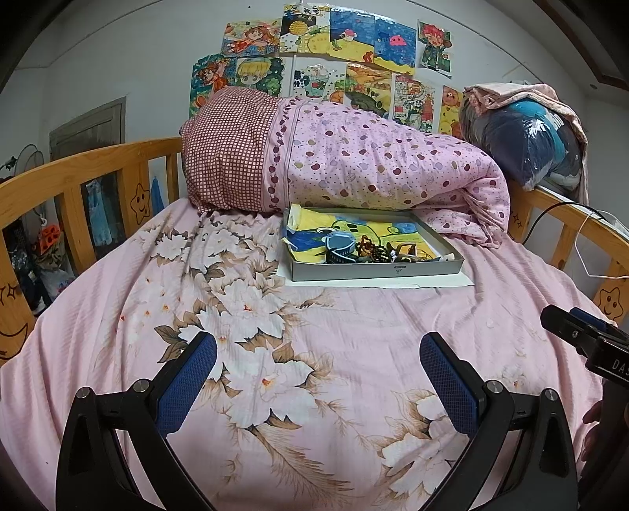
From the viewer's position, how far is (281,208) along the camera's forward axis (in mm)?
566

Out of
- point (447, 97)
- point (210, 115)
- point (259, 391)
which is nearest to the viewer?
point (259, 391)

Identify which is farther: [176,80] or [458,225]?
[176,80]

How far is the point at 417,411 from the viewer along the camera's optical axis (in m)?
0.190

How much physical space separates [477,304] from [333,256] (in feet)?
0.873

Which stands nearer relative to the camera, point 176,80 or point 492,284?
point 492,284

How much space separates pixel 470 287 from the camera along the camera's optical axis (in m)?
0.392

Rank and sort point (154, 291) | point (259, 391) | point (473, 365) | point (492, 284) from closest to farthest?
point (259, 391), point (473, 365), point (154, 291), point (492, 284)

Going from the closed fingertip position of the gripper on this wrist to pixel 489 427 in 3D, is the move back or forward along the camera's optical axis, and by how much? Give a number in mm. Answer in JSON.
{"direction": "back", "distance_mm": 89}

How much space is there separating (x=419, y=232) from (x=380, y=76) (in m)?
0.986

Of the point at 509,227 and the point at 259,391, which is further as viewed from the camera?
the point at 509,227

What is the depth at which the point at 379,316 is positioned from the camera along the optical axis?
31.9 cm

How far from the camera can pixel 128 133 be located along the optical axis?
93.1cm

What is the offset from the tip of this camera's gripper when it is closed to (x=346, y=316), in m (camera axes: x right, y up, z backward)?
(0.040, -0.033, -0.180)

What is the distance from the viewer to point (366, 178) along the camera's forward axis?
51.2 cm

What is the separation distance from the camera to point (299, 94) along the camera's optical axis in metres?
0.994

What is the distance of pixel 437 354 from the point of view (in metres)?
0.085

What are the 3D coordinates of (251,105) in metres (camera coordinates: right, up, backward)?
(-0.180, 0.442, -0.544)

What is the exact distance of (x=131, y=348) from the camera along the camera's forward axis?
8.18 inches

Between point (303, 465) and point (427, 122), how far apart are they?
1.508 m

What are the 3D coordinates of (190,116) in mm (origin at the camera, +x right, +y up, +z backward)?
(-662, 783, -971)

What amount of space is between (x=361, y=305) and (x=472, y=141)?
2.895 feet

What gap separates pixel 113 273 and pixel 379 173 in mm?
559

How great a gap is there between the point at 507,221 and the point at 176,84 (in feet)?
5.159

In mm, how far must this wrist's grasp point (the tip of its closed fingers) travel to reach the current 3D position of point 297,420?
112

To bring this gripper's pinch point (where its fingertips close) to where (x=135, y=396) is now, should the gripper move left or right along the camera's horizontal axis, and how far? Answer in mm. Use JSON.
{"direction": "left", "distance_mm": 60}

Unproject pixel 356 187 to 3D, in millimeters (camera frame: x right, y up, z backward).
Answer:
(93, 177, -525)
